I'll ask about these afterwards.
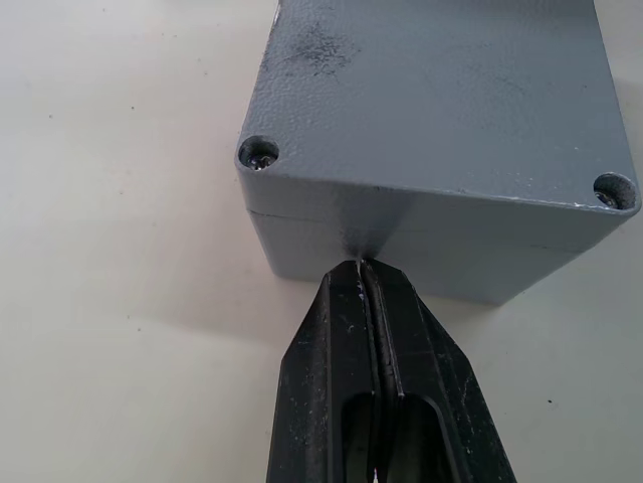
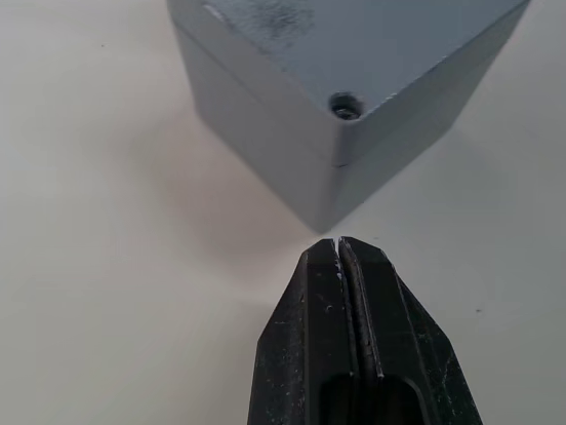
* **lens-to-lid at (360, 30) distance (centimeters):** 9.7
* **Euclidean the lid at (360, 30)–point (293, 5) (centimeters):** 1.8
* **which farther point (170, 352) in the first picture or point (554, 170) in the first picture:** point (170, 352) in the first picture
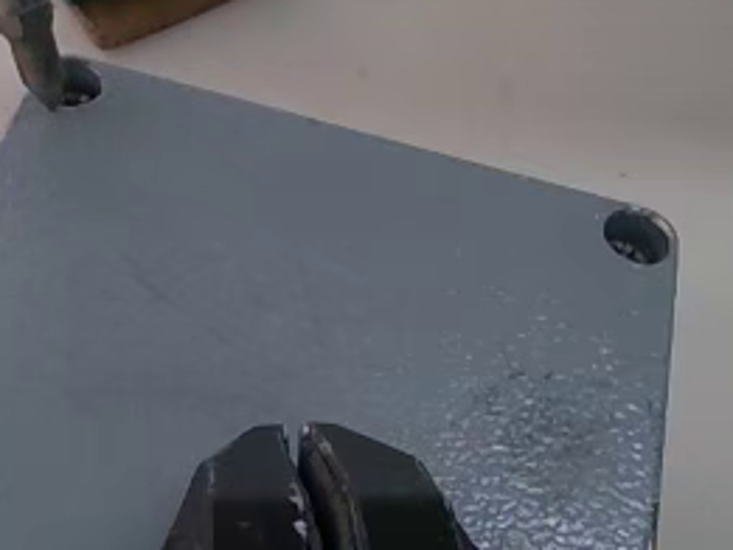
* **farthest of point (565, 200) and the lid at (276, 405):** point (565, 200)
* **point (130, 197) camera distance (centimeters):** 11.9
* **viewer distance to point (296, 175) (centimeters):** 12.5
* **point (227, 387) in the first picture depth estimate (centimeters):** 10.8
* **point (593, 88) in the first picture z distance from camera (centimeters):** 8.1
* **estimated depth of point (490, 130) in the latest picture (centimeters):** 21.4
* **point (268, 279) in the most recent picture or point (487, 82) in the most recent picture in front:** point (268, 279) in the most recent picture
